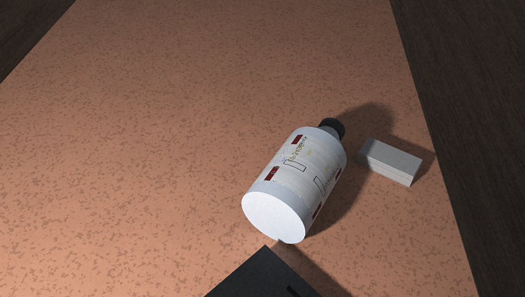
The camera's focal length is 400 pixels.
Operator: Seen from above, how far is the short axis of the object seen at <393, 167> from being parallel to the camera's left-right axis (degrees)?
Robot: 56 deg
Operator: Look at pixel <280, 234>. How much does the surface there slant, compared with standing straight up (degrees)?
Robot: 0 deg
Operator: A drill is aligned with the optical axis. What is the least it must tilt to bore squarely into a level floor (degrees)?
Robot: 44 deg
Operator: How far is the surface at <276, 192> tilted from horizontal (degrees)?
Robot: 0 deg
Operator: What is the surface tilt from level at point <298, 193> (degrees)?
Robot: 29 deg
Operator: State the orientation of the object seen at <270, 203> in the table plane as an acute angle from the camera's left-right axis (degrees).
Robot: 60 deg
